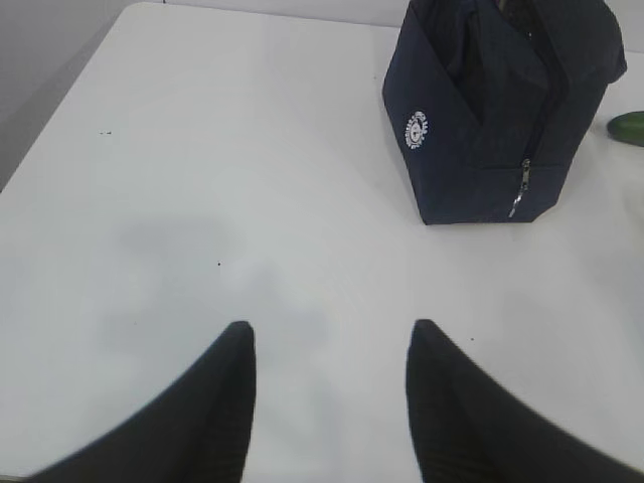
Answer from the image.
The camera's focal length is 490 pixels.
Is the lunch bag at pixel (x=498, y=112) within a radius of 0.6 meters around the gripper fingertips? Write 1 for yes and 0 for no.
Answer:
1
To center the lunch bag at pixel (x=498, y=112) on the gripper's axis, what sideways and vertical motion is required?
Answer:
0.115 meters right, then 0.023 meters up
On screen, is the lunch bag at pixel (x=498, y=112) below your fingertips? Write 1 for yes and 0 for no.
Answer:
0
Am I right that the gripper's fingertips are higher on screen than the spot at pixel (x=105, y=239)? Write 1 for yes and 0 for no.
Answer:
0
